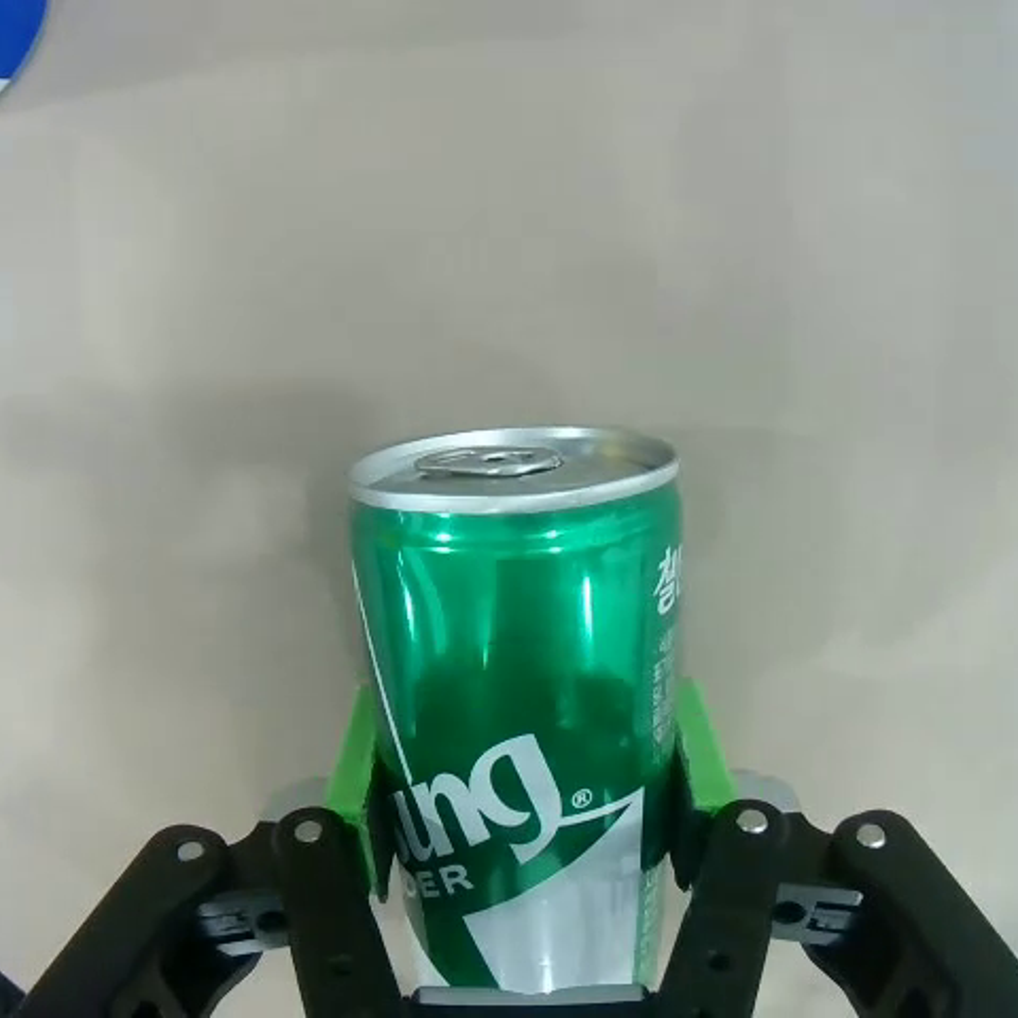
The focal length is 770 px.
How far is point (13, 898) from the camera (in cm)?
18.8
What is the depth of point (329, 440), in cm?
14.1
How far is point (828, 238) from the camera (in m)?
0.124
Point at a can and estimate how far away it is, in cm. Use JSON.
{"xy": [518, 550], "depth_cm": 9.9}
